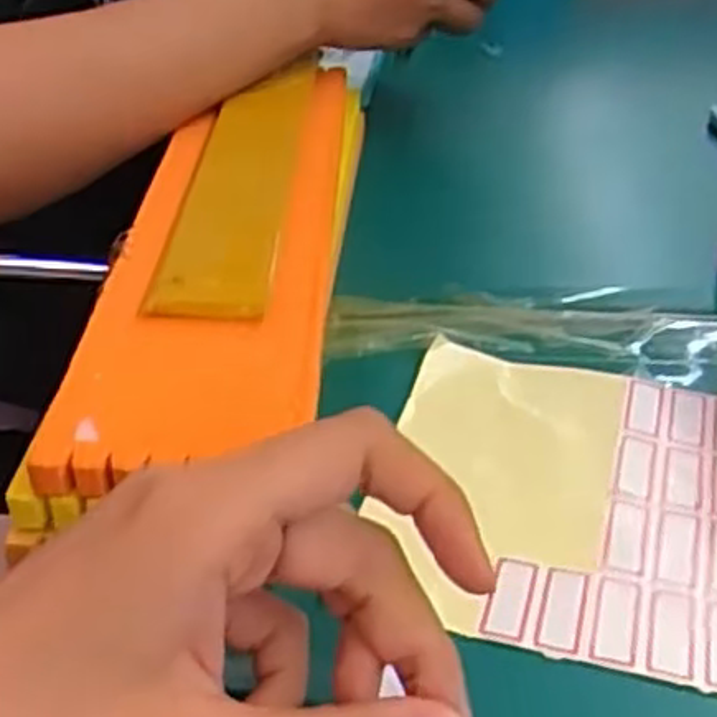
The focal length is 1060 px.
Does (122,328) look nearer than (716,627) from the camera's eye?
No

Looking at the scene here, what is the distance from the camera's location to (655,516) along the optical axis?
333 millimetres

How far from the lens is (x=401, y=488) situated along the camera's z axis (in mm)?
236

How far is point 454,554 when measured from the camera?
23.8 cm

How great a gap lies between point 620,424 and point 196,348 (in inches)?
5.83

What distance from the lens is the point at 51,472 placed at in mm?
298

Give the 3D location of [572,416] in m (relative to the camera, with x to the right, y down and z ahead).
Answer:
(0.075, 0.020, 0.376)

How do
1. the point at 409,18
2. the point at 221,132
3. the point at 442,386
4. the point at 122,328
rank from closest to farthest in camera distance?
the point at 122,328, the point at 442,386, the point at 221,132, the point at 409,18

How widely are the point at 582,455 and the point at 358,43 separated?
295 mm

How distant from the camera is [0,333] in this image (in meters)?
0.74

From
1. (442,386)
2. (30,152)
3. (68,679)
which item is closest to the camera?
(68,679)

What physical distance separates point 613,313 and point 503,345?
0.05 m

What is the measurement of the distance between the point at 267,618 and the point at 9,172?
258mm

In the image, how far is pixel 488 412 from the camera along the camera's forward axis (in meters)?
0.38

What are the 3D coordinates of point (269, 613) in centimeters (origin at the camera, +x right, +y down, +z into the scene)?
(-2.3, 6.4, 26.7)

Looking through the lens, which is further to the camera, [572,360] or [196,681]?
[572,360]

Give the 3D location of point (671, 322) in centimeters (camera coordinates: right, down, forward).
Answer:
(12.4, -1.5, 42.5)

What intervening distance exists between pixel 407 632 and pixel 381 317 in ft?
0.65

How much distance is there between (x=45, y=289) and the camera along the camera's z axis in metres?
0.73

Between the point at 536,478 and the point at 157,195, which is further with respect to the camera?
the point at 157,195

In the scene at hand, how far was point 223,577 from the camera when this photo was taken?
21.7 cm

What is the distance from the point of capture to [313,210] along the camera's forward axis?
41.4 cm

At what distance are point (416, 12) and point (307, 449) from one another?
39.5 cm
